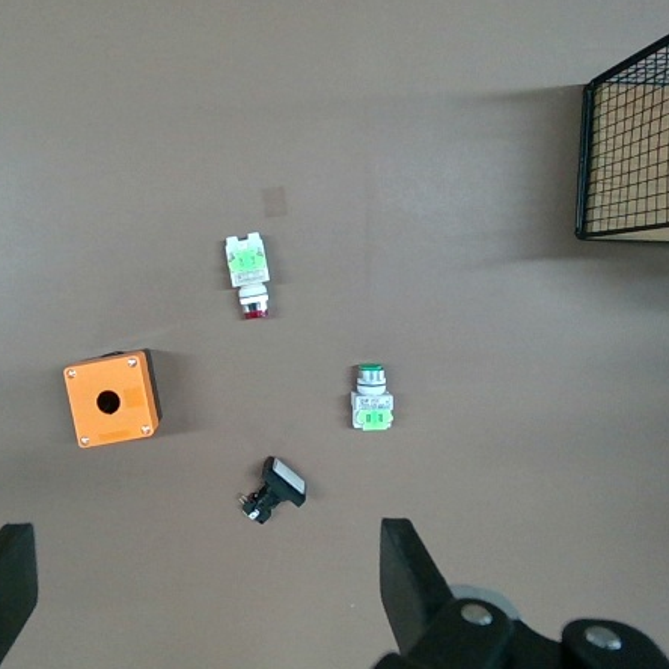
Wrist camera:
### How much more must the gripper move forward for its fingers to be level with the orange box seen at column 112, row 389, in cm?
That'd be 37.0cm.

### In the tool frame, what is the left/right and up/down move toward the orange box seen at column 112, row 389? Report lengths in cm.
Go 11.6cm to the left and 4.0cm down.

